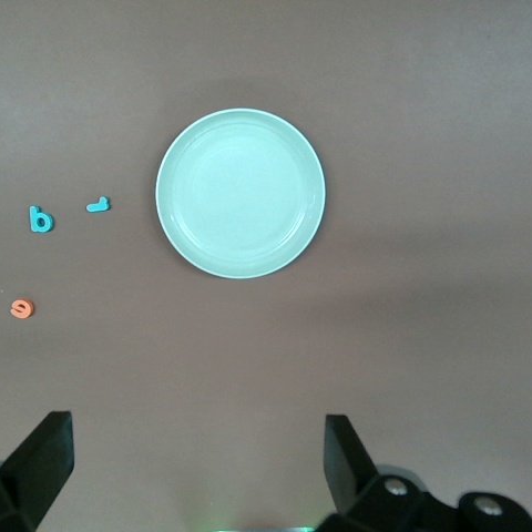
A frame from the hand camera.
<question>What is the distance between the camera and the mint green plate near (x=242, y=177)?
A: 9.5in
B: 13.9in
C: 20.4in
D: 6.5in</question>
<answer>C: 20.4in</answer>
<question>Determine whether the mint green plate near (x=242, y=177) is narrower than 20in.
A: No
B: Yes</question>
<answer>B: Yes</answer>
